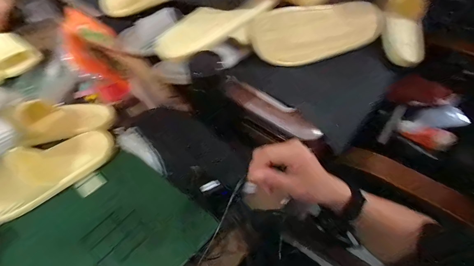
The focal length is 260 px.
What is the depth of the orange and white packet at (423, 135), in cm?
69.7
